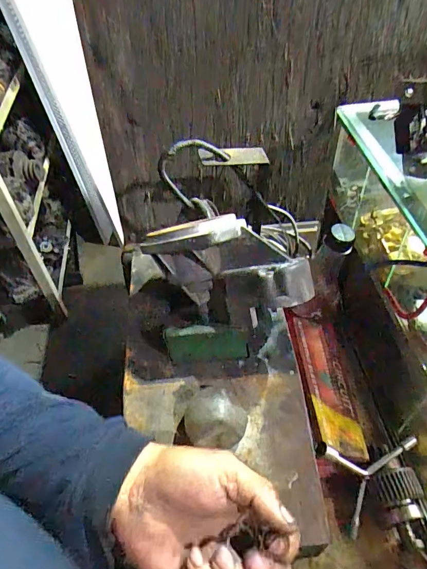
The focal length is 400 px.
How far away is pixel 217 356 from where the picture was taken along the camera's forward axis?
422mm

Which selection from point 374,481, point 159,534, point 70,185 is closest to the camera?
point 159,534

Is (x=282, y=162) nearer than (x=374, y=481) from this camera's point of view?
No

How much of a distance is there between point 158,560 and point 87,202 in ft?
5.677

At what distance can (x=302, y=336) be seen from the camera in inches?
19.55

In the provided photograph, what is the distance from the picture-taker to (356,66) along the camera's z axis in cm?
56.1

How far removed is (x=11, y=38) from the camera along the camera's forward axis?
135.5 cm

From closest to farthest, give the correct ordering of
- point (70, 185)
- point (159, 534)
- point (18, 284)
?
point (159, 534) → point (18, 284) → point (70, 185)

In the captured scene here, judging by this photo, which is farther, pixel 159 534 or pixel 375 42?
pixel 375 42

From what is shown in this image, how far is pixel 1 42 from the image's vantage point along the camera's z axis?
137.8cm

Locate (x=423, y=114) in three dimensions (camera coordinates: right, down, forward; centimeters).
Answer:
(17.7, -14.3, 33.6)

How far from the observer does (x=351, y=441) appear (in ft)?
1.375

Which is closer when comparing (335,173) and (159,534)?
(159,534)

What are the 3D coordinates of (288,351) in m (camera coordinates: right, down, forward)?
(0.079, 0.070, 0.418)

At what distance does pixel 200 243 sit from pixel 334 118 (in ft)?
1.142

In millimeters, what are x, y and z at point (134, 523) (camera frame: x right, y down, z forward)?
(-54, 165, 274)

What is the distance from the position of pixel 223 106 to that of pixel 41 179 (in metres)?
1.068

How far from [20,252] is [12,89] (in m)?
0.577

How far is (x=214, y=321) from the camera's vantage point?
0.415 meters

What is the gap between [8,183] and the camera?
4.118 feet

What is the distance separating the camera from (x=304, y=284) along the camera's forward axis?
33.2 centimetres

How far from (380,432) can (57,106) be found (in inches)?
58.58

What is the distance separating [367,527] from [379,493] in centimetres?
3.8
